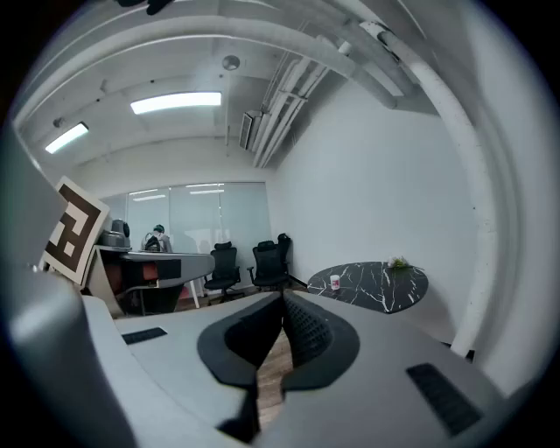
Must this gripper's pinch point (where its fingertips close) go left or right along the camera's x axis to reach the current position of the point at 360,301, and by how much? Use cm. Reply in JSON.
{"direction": "right", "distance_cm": 46.4}

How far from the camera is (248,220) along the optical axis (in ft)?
10.431

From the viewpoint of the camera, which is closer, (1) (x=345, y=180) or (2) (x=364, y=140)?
(2) (x=364, y=140)

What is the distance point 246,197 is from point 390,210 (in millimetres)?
2949

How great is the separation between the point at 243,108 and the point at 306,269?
3.616 meters

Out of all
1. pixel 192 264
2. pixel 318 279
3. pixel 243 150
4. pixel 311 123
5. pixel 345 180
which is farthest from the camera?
pixel 243 150

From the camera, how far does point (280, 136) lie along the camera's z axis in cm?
228.5

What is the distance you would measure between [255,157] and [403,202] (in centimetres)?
301.4

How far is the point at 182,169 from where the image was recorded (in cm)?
266.5

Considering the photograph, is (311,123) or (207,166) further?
(207,166)

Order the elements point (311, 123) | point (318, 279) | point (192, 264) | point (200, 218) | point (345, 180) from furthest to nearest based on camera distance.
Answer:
point (200, 218) > point (311, 123) > point (345, 180) > point (318, 279) > point (192, 264)

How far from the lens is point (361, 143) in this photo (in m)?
1.170

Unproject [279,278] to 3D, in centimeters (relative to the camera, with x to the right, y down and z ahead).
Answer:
(-4.3, 85.7, 202.4)

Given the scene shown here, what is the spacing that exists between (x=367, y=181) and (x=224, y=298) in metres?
3.004

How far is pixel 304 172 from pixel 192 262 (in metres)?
2.347

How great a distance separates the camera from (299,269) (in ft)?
9.016

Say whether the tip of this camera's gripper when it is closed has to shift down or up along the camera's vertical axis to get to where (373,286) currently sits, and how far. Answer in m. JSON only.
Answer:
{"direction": "down", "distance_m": 0.365}

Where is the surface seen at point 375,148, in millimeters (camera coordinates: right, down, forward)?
(923, -757, 1043)

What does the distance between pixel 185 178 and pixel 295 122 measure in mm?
2804

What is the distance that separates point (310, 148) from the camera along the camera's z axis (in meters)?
1.987

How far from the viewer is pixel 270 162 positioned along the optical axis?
3.484m

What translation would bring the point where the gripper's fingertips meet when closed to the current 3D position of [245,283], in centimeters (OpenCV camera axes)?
(-88.8, 138.4, 290.3)

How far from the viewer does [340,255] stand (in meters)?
1.635

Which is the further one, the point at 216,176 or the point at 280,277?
the point at 216,176

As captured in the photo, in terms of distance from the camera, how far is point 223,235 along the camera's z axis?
115.81 inches

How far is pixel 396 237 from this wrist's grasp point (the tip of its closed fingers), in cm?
135.0

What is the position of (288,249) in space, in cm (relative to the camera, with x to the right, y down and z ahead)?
(14.3, 59.5, 311.9)
